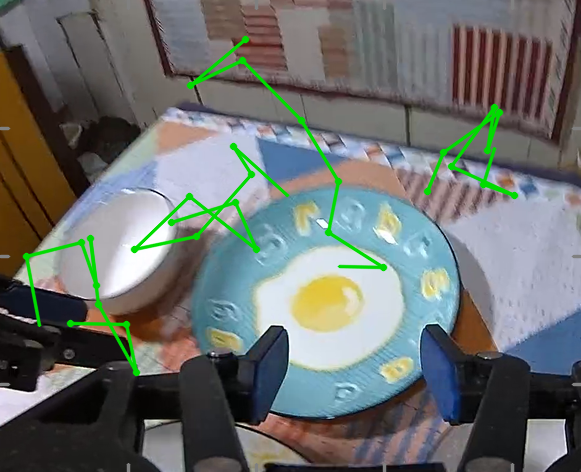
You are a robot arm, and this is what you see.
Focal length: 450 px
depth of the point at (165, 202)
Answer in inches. 15.0
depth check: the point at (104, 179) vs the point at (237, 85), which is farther point at (237, 85)
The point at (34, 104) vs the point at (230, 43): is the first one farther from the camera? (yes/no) No
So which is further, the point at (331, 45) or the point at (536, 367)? point at (331, 45)
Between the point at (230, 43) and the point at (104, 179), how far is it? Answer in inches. 39.9
